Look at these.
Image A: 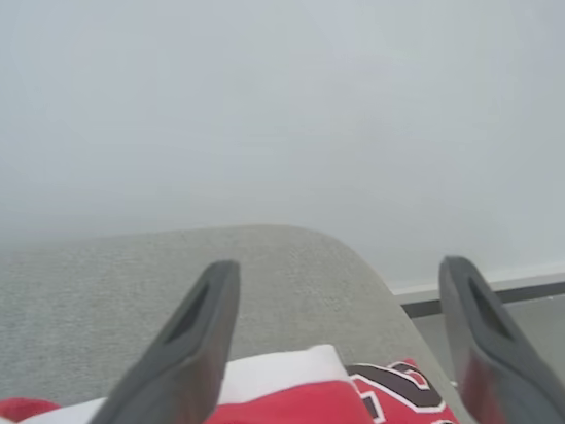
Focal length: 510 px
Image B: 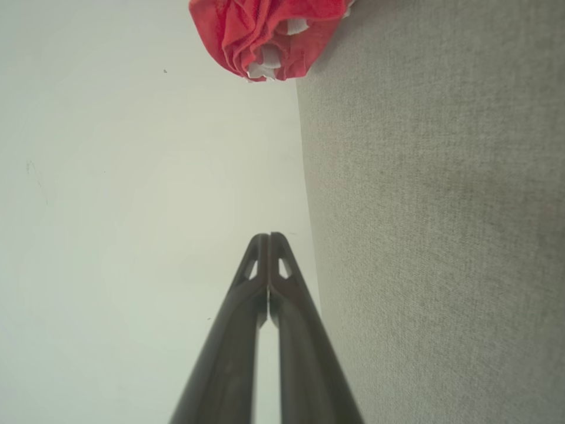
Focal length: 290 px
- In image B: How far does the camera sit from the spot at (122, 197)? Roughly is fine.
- approx. 56 centimetres
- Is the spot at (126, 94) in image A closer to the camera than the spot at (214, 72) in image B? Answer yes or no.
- yes
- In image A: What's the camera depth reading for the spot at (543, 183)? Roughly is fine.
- approx. 60 centimetres
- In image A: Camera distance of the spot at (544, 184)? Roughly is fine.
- approx. 61 centimetres
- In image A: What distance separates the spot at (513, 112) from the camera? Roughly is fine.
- approx. 54 centimetres
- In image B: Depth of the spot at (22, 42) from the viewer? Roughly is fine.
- approx. 47 centimetres
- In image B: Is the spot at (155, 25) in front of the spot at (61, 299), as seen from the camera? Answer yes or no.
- yes
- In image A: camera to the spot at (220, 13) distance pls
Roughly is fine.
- approx. 44 centimetres
